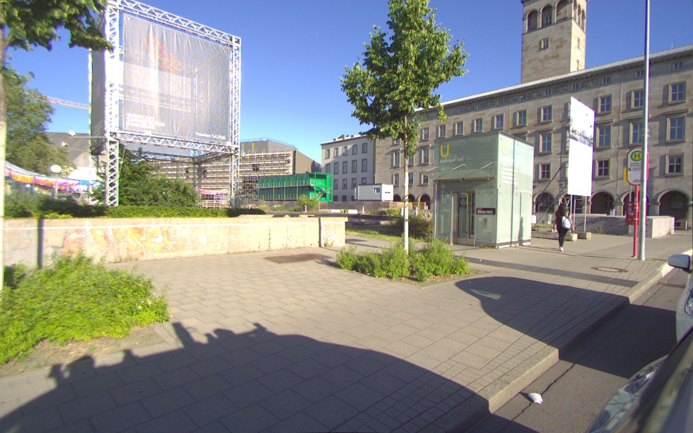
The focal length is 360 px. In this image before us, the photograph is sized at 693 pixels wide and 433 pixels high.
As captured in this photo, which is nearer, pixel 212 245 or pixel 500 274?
pixel 500 274

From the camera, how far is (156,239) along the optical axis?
831 cm

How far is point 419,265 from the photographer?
7545 mm

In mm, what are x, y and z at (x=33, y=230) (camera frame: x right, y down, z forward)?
(-5895, 326, 6840)

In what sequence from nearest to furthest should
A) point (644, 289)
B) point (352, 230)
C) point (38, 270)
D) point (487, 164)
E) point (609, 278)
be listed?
point (38, 270), point (644, 289), point (609, 278), point (487, 164), point (352, 230)

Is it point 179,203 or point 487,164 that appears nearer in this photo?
point 487,164

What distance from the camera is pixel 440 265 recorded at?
7.60 m

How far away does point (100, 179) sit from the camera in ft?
47.6

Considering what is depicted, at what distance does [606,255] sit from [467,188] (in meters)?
4.95

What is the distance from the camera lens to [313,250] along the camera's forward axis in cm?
1026

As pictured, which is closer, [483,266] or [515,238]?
[483,266]

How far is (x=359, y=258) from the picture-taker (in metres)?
7.94

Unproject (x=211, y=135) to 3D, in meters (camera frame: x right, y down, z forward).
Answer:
(-5.73, -3.23, 15.70)

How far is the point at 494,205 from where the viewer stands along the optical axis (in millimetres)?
13364

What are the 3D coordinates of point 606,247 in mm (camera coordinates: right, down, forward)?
(10536, 1359, 14245)

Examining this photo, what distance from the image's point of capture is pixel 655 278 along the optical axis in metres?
7.89

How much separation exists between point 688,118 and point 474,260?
165 feet

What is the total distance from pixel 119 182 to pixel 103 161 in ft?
3.46

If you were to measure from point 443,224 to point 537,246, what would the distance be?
140 inches

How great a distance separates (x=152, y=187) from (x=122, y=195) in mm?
1184

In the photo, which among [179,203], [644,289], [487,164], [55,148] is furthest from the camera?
[55,148]

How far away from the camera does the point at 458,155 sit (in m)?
14.5

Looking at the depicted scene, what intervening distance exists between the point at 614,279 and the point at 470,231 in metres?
8.26
